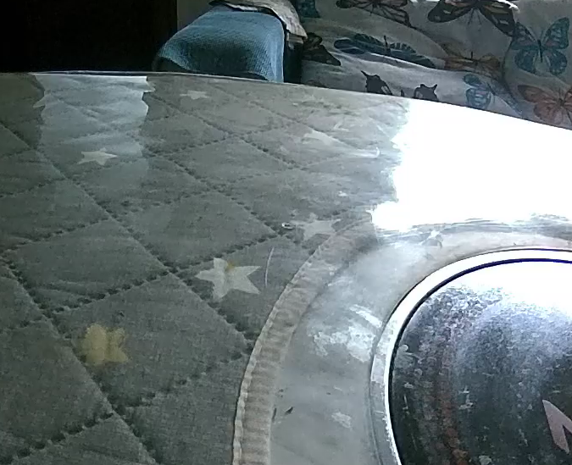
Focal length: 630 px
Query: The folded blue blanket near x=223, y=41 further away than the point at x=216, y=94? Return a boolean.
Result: true
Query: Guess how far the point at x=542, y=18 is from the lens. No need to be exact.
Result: I'd estimate 64 inches.
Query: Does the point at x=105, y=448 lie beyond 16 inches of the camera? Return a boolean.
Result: false
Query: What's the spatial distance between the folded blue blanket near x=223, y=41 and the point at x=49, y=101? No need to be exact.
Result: Roughly 33 inches.
